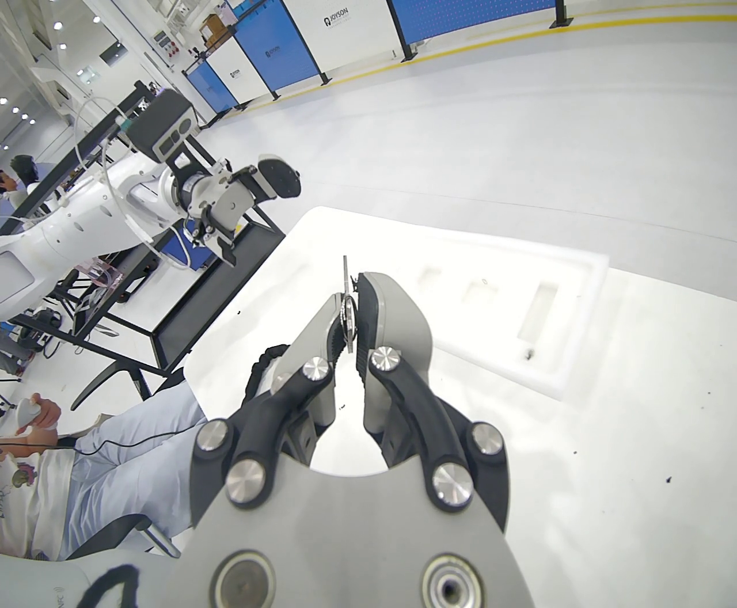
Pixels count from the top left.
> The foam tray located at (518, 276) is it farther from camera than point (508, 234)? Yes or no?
No.
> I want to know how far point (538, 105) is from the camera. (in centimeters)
Around 146.5 cm.
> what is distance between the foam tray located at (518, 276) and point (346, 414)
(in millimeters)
Around 354 mm.
